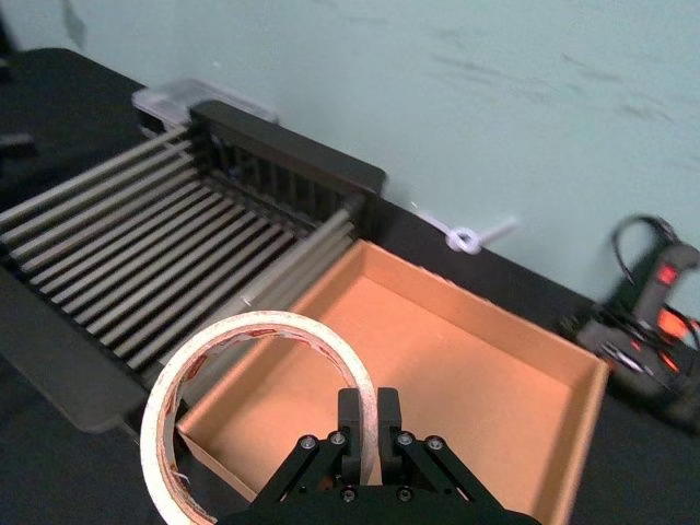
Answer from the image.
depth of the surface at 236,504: 0.256 m
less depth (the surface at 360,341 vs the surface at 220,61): The surface at 360,341
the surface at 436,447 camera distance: 0.146 m
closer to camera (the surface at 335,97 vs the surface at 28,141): The surface at 28,141
